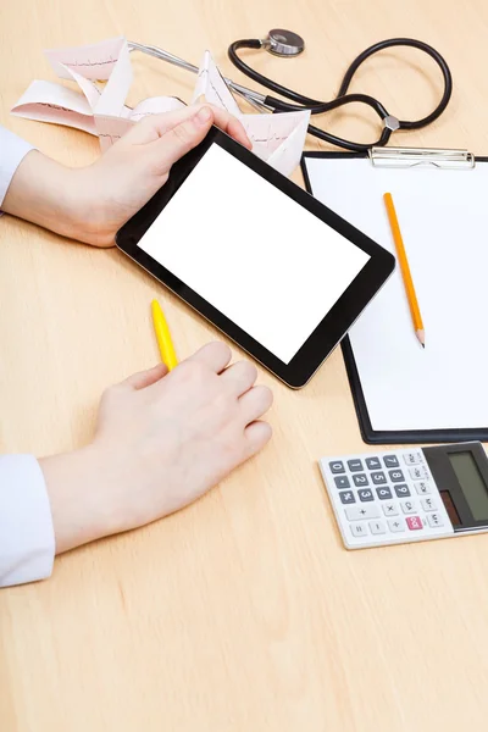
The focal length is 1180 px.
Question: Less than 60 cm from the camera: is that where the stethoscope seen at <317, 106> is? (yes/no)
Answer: no

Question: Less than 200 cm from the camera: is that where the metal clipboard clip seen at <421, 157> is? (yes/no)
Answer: yes

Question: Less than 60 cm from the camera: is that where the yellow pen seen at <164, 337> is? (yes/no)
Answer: no

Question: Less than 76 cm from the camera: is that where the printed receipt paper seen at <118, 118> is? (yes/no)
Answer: no

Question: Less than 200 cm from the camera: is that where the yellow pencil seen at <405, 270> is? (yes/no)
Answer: yes

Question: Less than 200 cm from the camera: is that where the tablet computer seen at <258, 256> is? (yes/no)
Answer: yes

